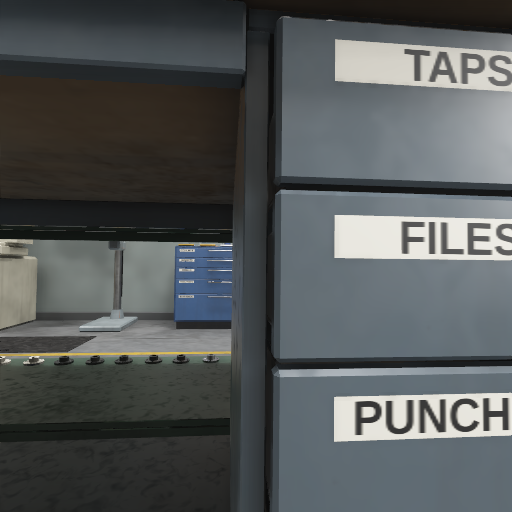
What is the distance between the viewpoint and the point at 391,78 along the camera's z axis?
0.186m

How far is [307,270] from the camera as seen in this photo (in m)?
0.178

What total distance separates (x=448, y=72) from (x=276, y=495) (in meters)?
0.257

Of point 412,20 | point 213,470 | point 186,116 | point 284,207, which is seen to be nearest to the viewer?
point 284,207

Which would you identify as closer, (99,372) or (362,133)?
(362,133)

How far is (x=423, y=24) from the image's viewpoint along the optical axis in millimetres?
208

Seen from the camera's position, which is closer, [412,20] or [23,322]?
[412,20]

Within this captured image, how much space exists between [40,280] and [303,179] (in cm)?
443.5

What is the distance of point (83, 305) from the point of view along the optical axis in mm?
3825

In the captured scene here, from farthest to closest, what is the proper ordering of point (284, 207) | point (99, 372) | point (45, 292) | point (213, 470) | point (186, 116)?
point (45, 292)
point (99, 372)
point (213, 470)
point (186, 116)
point (284, 207)

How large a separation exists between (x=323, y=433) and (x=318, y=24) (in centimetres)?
22.8

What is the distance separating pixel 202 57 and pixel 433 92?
13.6 centimetres

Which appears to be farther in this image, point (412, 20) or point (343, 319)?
point (412, 20)

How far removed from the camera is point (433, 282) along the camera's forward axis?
0.184m

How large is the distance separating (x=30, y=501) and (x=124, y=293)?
347.4 cm

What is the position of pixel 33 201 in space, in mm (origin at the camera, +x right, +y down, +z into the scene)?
(-547, -134, 795)

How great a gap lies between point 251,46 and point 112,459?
84.7 cm

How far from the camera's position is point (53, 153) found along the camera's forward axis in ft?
1.535

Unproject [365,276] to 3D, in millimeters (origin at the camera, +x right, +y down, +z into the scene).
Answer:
(61, 11, 181)

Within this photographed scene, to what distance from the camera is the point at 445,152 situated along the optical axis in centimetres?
18.7

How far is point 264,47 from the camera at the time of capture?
199 millimetres

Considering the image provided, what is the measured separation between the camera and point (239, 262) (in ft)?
0.836

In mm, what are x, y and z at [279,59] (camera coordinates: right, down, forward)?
(13, -111, 182)
